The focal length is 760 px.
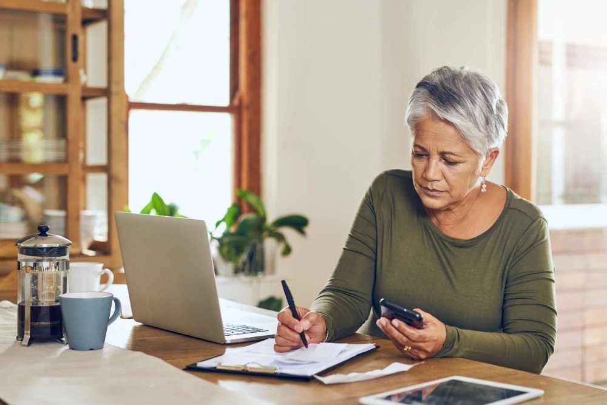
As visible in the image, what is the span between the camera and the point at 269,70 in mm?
3797

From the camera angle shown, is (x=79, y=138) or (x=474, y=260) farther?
(x=79, y=138)

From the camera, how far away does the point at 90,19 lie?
316 centimetres

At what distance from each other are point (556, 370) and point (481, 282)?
6.03ft

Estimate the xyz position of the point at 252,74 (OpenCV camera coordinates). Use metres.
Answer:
(-0.26, -0.65, 3.83)

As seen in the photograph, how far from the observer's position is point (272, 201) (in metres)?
3.79

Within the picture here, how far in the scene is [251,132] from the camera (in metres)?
3.85

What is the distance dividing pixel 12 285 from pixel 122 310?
67 cm

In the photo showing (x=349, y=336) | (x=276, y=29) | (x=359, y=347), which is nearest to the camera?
(x=359, y=347)

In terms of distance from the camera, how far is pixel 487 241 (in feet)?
6.28

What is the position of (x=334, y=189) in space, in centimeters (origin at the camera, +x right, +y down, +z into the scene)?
(16, -7, 392)

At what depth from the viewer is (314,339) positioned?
5.43 feet

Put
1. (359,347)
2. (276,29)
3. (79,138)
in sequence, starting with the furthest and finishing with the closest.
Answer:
(276,29) → (79,138) → (359,347)

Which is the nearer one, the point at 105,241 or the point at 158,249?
the point at 158,249

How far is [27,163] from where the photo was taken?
3.09 metres

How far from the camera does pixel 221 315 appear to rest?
1553 mm

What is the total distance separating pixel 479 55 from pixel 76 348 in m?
2.59

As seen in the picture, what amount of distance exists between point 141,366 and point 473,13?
274cm

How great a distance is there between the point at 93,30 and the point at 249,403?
2421 millimetres

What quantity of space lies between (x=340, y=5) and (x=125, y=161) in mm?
1345

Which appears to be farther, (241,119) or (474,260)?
(241,119)

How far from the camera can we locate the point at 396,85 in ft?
13.1

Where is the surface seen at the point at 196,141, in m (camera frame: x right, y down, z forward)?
(-0.54, -0.31, 3.82)
